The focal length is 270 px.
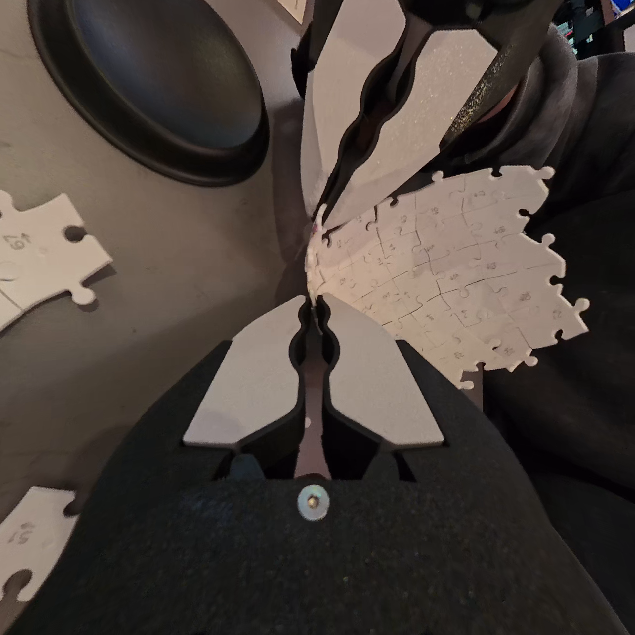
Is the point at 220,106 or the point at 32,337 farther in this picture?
the point at 220,106

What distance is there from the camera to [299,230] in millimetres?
159

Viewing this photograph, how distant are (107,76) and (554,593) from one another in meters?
0.176

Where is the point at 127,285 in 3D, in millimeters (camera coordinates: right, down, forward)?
(-72, -12, 101)

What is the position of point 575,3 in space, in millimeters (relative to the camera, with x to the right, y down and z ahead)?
(1406, -1709, 1450)

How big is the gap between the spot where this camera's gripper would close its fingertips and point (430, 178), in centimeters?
19.5

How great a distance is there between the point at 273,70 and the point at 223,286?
0.447ft

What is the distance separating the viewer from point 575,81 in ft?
0.646

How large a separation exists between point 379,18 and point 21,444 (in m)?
0.193

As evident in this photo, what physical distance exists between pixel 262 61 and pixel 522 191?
0.159 metres

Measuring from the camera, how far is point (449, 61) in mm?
104

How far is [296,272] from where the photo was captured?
0.154m

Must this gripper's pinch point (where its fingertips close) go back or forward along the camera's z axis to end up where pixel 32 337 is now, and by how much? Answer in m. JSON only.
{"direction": "back", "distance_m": 0.059}

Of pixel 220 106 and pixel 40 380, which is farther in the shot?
pixel 220 106

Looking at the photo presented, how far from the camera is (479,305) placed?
6.27 inches

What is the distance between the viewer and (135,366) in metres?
0.100

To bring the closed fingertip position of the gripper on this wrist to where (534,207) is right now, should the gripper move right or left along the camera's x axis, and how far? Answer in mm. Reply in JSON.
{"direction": "right", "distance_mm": 111}

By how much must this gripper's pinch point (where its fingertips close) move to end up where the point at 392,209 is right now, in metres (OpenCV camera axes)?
(0.044, -0.051, 0.007)

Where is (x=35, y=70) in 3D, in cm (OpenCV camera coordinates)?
(-9.6, -8.4, 9.0)

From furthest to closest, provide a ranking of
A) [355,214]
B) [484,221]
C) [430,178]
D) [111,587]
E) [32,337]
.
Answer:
[430,178] > [484,221] > [355,214] > [32,337] > [111,587]

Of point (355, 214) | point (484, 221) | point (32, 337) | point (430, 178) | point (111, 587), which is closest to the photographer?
point (111, 587)

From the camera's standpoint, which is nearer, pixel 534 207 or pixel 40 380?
pixel 40 380

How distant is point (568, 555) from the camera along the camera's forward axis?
184 millimetres

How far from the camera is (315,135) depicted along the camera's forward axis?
0.109m

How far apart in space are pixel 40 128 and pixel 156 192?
36mm

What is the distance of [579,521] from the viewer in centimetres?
25.5
